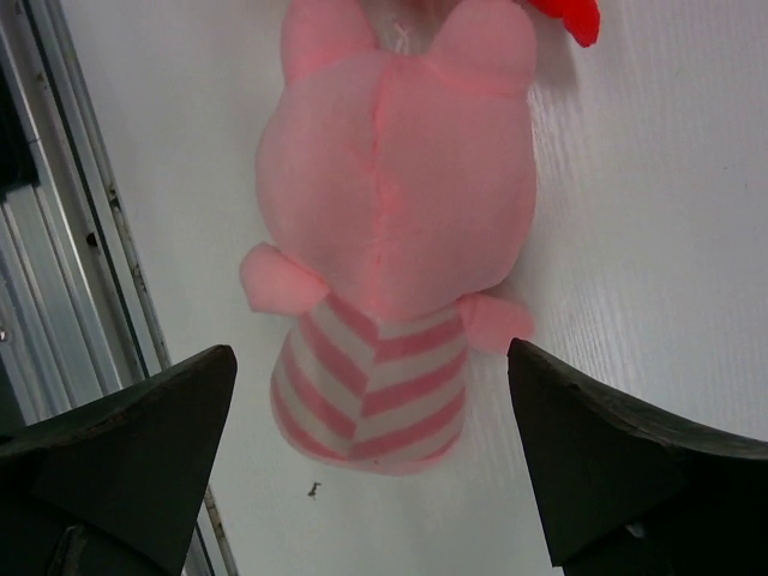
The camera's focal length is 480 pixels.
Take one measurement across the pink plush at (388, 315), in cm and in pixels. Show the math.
Actual size ~ 15.9 cm
Endpoints: (388, 52), (388, 472)
Size in the image = 472 - 52 = 420 px
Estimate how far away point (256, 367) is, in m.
0.274
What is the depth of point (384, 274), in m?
0.169
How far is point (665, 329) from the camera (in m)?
0.216
